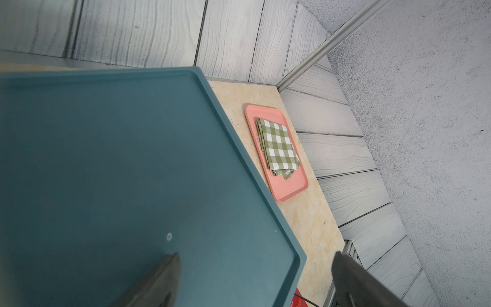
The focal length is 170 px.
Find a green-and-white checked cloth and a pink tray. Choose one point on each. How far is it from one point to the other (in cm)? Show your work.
Green-and-white checked cloth: pixel (282, 159), depth ≈ 57.2 cm
Pink tray: pixel (285, 189), depth ≈ 55.3 cm
Offset in the image plane ≈ 9.0 cm
Depth offset = 57.2 - 55.3 = 1.9 cm
Total distance = √(offset in the image plane² + depth offset²) = √(9.0² + 1.9²) = 9.2 cm
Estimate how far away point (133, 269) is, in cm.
8.7
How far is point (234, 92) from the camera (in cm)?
53.5
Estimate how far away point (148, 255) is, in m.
0.092
